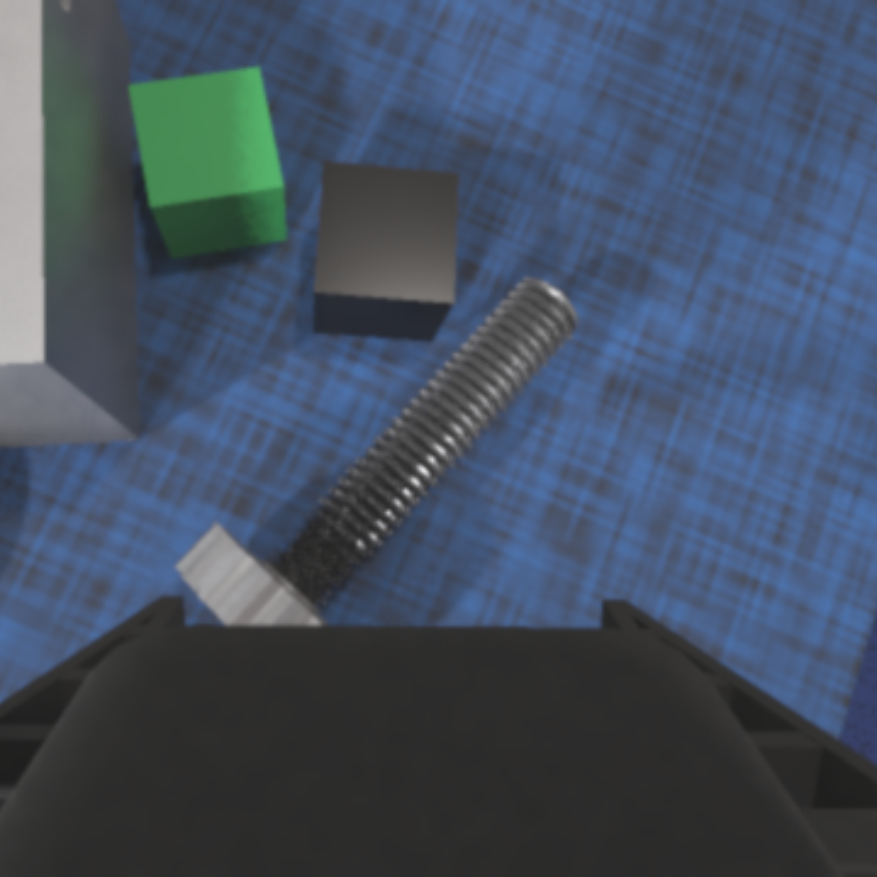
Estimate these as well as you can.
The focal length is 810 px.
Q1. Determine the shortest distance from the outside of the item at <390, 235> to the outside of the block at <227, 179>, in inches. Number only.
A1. 0.4

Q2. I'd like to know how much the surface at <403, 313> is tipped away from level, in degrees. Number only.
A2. 90

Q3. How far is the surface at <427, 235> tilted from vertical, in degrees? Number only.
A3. 90

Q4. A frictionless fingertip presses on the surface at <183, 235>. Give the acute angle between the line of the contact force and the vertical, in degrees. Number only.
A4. 90

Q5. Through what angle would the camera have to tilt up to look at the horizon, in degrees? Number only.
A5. 77

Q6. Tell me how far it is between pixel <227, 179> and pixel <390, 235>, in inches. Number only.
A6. 1.7

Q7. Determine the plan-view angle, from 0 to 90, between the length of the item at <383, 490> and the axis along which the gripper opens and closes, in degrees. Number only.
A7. 48

